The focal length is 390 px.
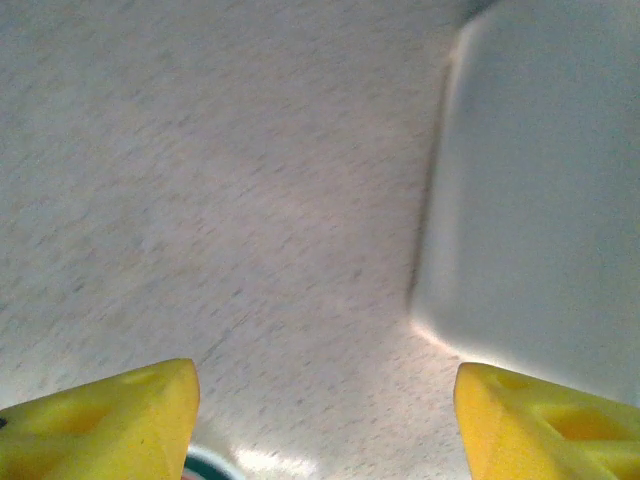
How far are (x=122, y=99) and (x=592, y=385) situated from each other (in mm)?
286

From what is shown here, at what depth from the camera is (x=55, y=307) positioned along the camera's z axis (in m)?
0.21

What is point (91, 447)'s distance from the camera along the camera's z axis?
0.06 meters

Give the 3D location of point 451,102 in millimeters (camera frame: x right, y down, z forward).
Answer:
(108, -112, 317)

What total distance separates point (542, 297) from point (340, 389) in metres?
0.16

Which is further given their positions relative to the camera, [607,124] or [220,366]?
[220,366]

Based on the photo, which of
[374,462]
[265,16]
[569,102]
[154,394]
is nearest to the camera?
[154,394]

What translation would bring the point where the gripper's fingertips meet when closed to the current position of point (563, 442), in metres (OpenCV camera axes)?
(0.035, -0.004, -0.036)

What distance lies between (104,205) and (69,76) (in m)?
0.07

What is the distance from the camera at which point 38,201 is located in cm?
20.7

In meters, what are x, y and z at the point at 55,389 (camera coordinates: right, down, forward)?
(-0.149, 0.084, 0.216)

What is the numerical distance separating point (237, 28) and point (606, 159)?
0.23 m

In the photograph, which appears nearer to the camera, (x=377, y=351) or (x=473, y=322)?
(x=473, y=322)

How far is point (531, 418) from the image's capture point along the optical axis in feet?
0.21

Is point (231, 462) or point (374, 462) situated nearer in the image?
point (231, 462)

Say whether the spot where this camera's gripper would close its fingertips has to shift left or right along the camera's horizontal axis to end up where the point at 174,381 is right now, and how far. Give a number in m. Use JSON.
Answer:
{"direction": "left", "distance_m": 0.032}

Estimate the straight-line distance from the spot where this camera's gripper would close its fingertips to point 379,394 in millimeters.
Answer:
248

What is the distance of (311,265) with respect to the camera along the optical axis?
28.2 centimetres

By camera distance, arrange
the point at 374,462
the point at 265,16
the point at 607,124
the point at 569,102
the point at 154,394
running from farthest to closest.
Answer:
the point at 374,462 → the point at 265,16 → the point at 569,102 → the point at 607,124 → the point at 154,394

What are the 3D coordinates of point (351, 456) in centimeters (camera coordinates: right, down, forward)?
(2.5, 17.4, 30.9)

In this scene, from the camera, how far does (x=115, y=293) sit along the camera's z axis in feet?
0.74

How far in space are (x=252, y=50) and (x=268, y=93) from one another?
0.093 ft

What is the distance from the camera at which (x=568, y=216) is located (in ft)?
0.68

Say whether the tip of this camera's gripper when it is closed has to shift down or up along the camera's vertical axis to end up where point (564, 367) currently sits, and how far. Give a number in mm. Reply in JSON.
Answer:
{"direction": "down", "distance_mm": 31}

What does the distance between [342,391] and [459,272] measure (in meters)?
0.13

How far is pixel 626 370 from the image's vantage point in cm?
16.4

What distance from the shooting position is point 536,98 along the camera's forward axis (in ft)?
0.79
